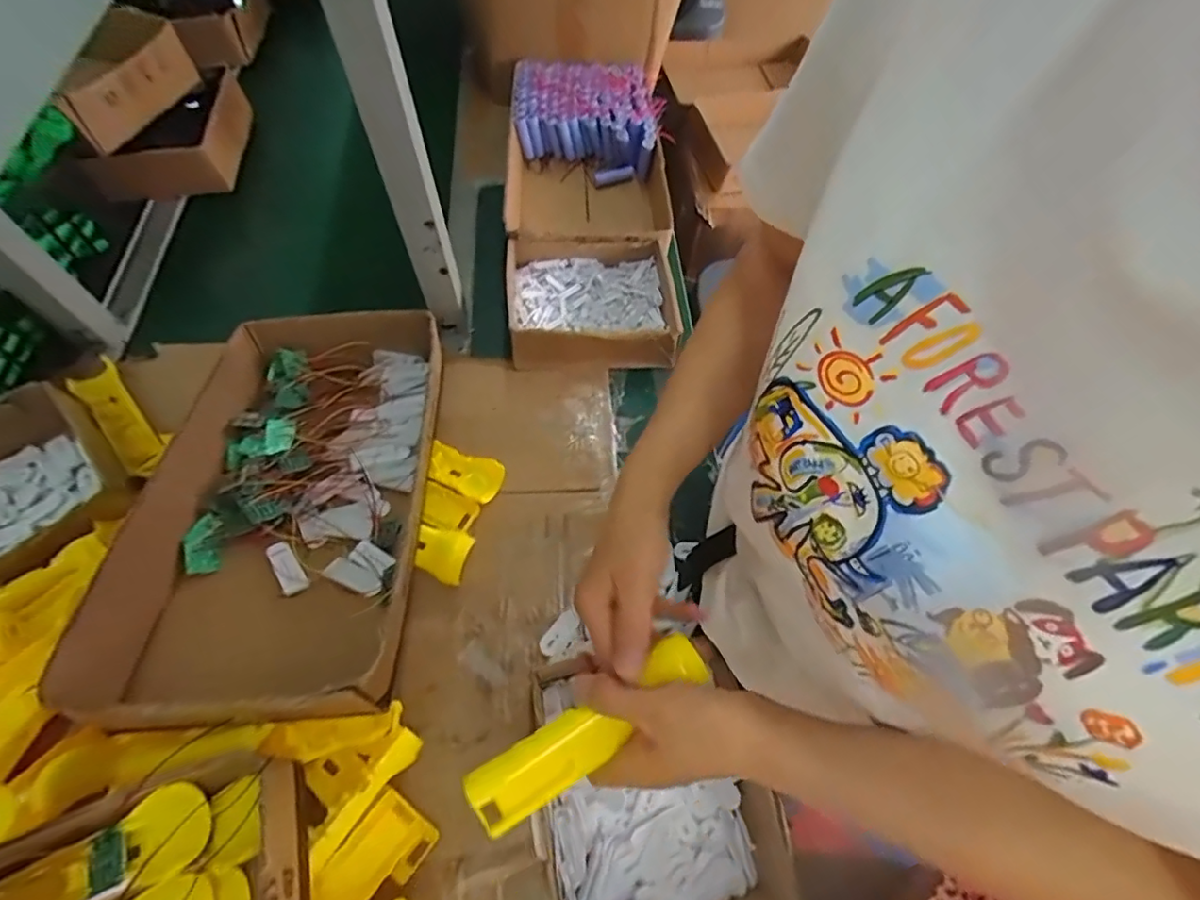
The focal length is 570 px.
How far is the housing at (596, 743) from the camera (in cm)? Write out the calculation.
Endpoints: (475, 811), (700, 655)
True size ≈ 17.2 cm
Size in pixels = sqrt((700 - 475)^2 + (811 - 655)^2) = 274 px
Depth = focal length * true size / size in pixels = 570 * 17.2 / 274 = 35.8 cm
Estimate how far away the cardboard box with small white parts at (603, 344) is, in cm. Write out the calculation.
Endpoints: (507, 301), (678, 301)
True size ≈ 22.4 cm
Size in pixels = 678 - 507 = 171 px
Depth = focal length * true size / size in pixels = 570 * 22.4 / 171 = 74.7 cm
